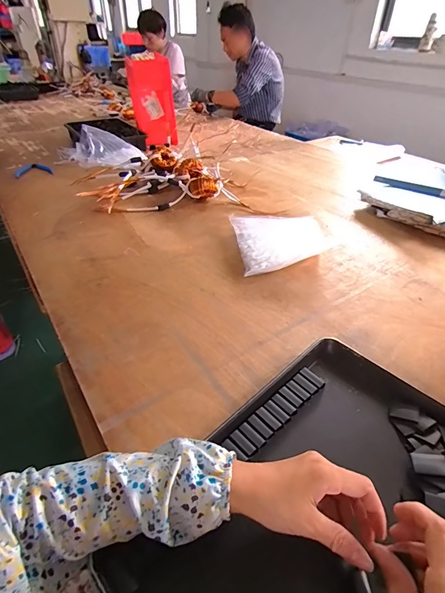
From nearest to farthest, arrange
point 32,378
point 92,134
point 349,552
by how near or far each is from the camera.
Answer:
point 349,552, point 92,134, point 32,378

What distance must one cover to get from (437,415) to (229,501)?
0.294 m

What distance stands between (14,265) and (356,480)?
201.8 centimetres

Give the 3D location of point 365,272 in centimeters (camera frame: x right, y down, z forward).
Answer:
(29.7, -4.9, 69.3)

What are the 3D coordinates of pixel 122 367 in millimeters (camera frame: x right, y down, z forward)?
(-147, 104, 489)

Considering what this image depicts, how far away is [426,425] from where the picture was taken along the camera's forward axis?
41.0 cm

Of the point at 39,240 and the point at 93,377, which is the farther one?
the point at 39,240

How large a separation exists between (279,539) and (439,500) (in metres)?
0.165

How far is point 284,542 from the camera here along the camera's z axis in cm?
32.3

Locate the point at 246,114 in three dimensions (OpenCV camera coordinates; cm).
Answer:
(13.8, -105.9, 193.7)

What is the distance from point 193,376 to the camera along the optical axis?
1.574 feet

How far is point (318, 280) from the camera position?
0.665 metres

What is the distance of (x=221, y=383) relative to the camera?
471 mm

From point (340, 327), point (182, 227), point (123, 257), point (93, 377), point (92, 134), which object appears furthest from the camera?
point (92, 134)

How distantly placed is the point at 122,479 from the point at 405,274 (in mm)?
644

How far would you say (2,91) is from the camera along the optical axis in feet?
6.885

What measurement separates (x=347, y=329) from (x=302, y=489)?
0.325 m

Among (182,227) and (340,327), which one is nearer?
(340,327)

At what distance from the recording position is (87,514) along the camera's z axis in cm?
28.5

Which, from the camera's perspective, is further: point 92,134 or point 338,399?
point 92,134

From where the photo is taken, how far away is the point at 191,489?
0.288 meters

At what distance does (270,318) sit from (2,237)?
83.74 inches

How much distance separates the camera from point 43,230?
0.802m
